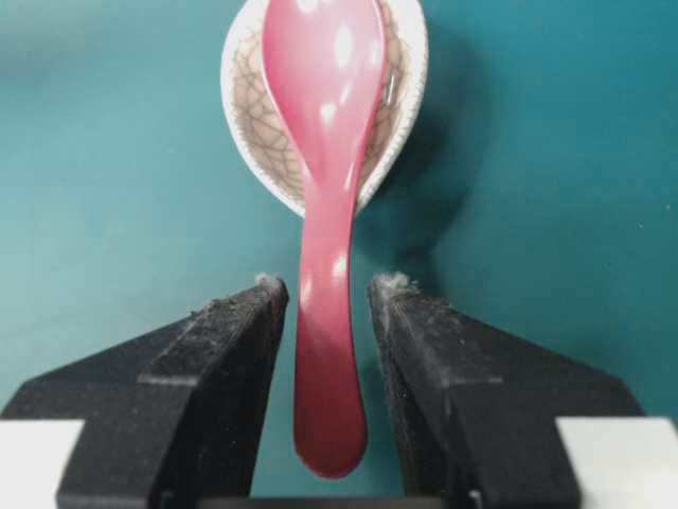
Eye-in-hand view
> What's the depth of the dish at pixel column 255, row 127 in this frame? Roughly is fine.
The camera is 21cm from the dish at pixel column 255, row 127.
> Depth-wise, point column 175, row 113 or point column 533, row 400: which comes first?
Point column 533, row 400, it seems.
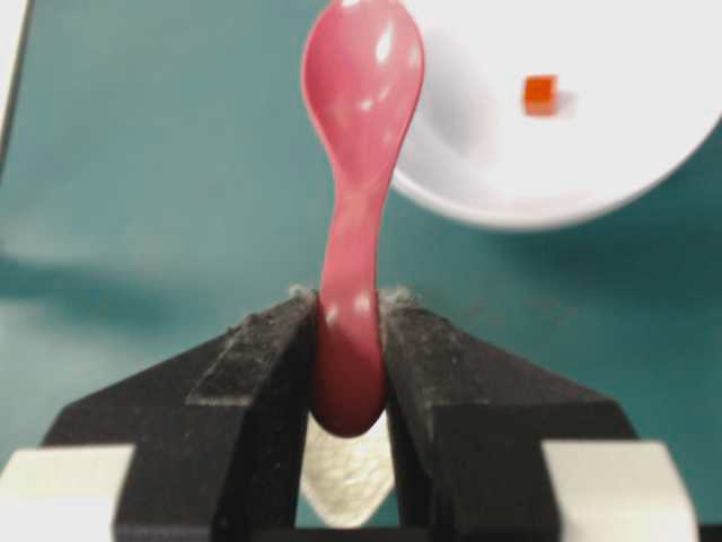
> What's the depth of point column 379, row 359 in this frame? Roughly is fine.
The camera is 15cm from point column 379, row 359.
> Depth-wise, point column 684, row 245 or the handle at pixel column 349, row 340: which comes first?
The handle at pixel column 349, row 340, it seems.
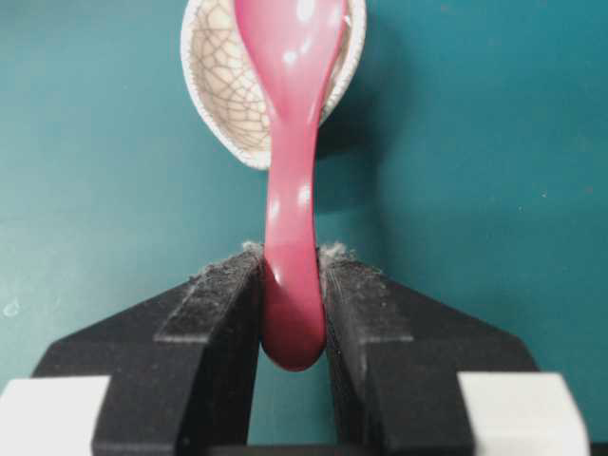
> What's the depth of the speckled dish at pixel column 227, row 95 in this frame? Roughly is fine.
The camera is 22cm from the speckled dish at pixel column 227, row 95.
> Depth-wise, the spoon at pixel column 294, row 189 or point column 31, row 104: which comes first?
The spoon at pixel column 294, row 189, it seems.
